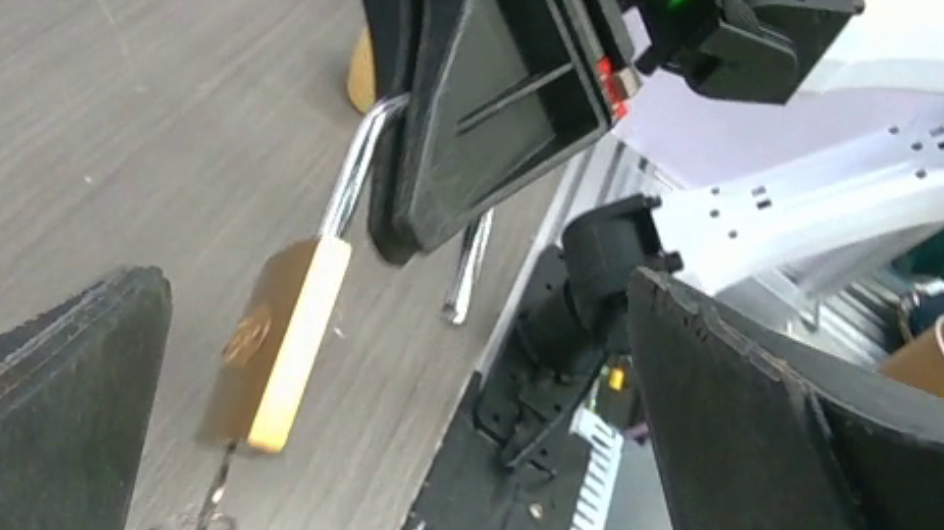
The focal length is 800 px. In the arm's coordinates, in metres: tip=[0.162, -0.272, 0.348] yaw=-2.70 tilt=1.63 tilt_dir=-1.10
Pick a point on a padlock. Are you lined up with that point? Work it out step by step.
Padlock: pixel (268, 357)
Going straight down, the gripper lands at: (316, 395)
Error right in the picture ≈ -0.012 m
Error up in the picture ≈ 0.008 m
Picture right, in the arm's axes = (cos(yaw), sin(yaw)) = (cos(-2.70), sin(-2.70)) = (-0.904, -0.427)
Picture up, in the arm's axes = (-sin(yaw), cos(yaw)) = (0.427, -0.904)
Move = error right · picture right + error up · picture up = -0.012 · (-0.904, -0.427) + 0.008 · (0.427, -0.904) = (0.014, -0.002) m
Goal = tip + move = (0.162, -0.272) + (0.014, -0.002) = (0.176, -0.274) m
Length of the move = √(0.014² + (-0.002)²) = 0.014 m
Lined up (within 0.02 m)? 0.014 < 0.02, so yes
